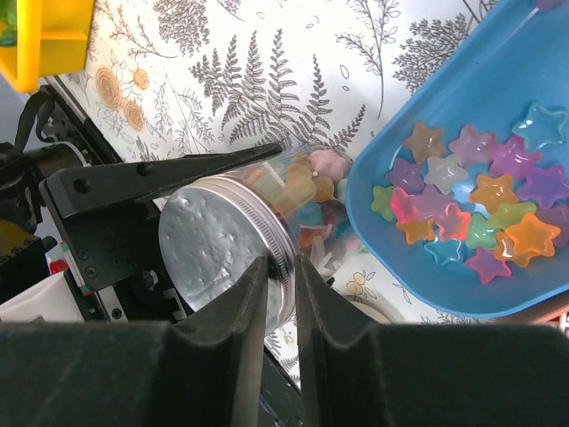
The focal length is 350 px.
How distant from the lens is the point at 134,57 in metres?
0.299

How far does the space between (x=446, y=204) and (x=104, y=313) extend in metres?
0.192

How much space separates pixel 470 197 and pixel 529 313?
0.200 ft

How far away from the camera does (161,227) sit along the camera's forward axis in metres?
0.185

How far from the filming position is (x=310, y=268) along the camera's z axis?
0.409 feet

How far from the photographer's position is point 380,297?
25.0 centimetres

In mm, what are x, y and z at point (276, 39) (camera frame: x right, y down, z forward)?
(-5, -112, 219)

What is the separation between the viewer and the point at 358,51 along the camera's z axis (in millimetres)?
194

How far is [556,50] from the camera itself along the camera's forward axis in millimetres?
145

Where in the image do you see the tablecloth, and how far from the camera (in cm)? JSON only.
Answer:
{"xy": [268, 80], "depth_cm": 23.4}

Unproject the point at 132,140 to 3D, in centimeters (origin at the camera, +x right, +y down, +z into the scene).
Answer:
(-15.1, -7.7, 34.6)

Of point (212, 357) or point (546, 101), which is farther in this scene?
point (546, 101)

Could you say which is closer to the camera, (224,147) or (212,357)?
(212,357)

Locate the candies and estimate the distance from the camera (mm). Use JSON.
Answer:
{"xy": [495, 190], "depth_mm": 174}

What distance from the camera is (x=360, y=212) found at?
19.2 centimetres

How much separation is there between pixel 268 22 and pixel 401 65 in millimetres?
89

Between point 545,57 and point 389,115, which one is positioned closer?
point 545,57

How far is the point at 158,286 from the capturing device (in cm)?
21.8

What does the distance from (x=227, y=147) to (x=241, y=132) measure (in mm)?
21

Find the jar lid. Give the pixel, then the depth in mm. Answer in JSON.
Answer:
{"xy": [214, 258], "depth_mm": 168}
